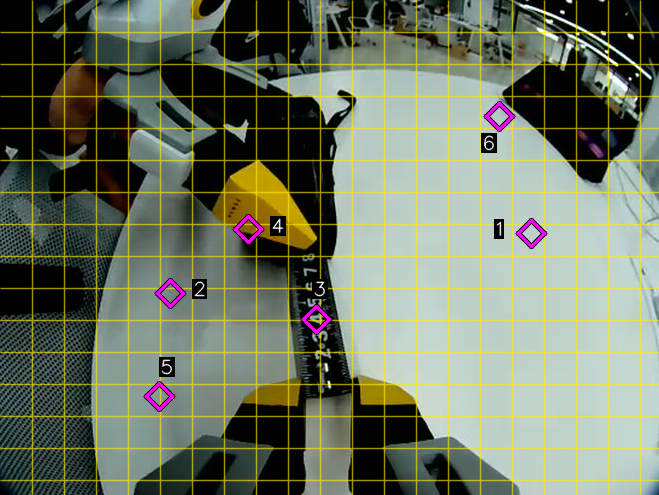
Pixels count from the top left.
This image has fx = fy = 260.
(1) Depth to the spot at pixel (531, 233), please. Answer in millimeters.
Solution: Depth: 167 mm.
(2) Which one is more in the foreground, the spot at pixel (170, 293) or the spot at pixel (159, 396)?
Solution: The spot at pixel (159, 396) sits closer.
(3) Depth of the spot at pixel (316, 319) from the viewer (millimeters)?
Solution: Around 119 mm.
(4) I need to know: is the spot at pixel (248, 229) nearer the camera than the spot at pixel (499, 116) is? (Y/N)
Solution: Y
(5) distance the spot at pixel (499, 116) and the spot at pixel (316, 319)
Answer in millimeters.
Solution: Looks like 387 mm.
